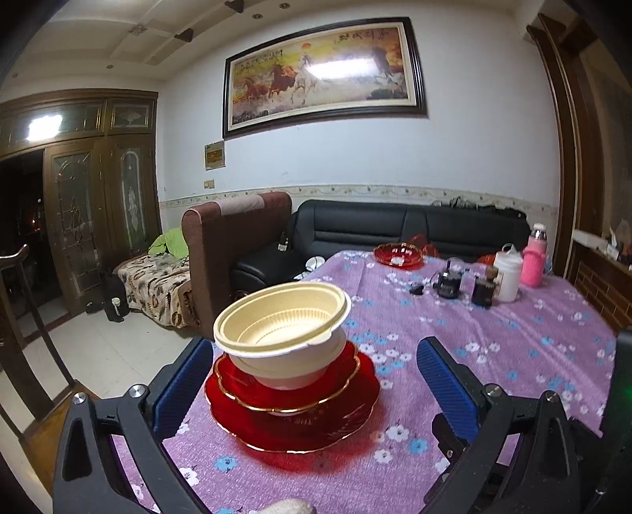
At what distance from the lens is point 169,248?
2.310 metres

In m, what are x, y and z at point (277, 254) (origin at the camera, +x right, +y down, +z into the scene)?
(-0.260, -0.086, 1.661)

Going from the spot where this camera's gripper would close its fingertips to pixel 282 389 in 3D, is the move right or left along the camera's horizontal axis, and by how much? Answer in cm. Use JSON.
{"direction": "left", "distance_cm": 3.3}

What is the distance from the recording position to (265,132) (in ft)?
6.447

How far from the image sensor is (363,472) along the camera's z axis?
176 millimetres

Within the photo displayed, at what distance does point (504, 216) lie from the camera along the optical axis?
129.2 centimetres

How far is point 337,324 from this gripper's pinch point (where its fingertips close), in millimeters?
83

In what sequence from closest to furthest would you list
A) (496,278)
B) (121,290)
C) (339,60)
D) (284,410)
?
(284,410)
(496,278)
(339,60)
(121,290)

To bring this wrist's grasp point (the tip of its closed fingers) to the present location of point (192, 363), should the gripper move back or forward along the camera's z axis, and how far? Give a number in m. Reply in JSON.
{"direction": "back", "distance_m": 0.042}

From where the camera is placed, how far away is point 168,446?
0.179 metres

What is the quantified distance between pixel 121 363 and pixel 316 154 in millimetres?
2242

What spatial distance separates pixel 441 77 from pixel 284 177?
161.8 centimetres

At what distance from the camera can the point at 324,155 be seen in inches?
72.75

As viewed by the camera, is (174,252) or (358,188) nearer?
(358,188)

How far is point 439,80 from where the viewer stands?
4.193 ft

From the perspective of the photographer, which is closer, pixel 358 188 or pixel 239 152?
pixel 358 188

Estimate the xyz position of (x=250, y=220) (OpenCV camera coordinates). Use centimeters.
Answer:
(-43.7, -30.7, 157.9)

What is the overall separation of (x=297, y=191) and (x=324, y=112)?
2.417ft

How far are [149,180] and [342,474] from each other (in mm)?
3544

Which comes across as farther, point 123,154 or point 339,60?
point 123,154

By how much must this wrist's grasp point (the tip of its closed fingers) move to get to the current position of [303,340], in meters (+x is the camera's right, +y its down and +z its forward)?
(-0.010, 0.026, 0.062)

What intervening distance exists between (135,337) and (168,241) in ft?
3.901

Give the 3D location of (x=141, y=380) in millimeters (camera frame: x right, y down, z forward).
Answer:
(-1109, 724, 1128)

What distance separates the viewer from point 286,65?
1652 millimetres

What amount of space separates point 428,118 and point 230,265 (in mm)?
1777

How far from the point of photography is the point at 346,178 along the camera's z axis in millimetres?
1846

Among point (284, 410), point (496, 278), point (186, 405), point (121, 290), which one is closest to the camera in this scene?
point (186, 405)
